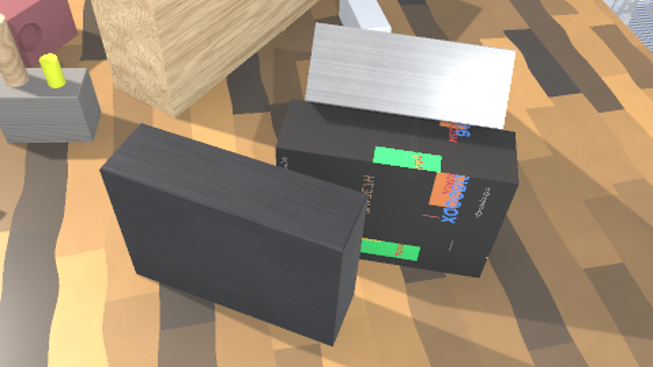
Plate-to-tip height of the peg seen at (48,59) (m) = 0.021
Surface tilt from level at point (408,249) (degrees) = 90
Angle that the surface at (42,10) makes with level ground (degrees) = 90
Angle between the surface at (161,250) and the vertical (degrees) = 0
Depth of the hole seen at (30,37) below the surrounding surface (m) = 0.009
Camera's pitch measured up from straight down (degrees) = 41
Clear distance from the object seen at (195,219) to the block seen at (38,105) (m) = 0.104
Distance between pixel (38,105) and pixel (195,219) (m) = 0.190
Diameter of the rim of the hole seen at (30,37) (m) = 0.024
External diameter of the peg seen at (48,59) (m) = 0.012
